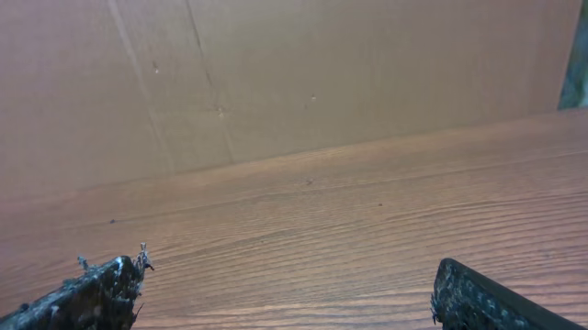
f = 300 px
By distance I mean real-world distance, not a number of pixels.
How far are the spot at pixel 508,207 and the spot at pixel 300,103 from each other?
About 38.6 centimeters, straight-line.

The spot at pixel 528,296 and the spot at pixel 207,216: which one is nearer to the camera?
the spot at pixel 528,296

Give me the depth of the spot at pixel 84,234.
It's 50.6 centimeters away.

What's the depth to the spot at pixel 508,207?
About 36.5 centimeters.

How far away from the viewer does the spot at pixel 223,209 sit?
49.2 centimeters.

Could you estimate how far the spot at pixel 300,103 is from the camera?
Looks like 60.1 centimeters.

